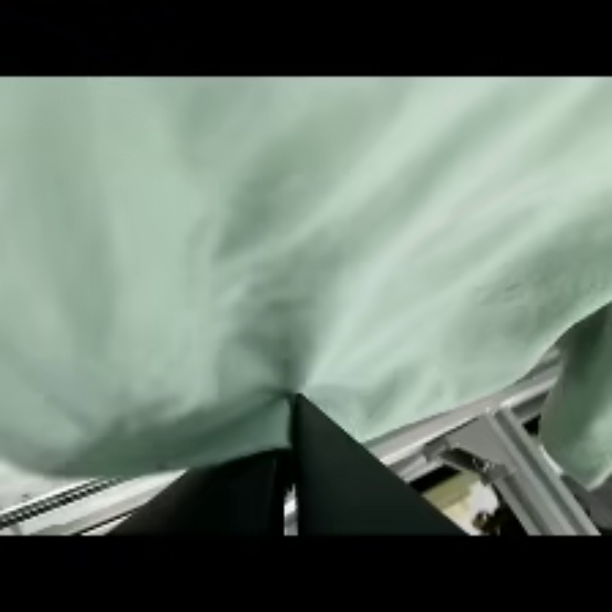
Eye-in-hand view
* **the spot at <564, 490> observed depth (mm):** 306
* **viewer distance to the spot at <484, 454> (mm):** 318
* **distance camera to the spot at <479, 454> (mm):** 318
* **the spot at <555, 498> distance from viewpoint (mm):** 305
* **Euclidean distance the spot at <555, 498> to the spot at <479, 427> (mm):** 46
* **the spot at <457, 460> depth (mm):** 322
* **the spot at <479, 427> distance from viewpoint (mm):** 323
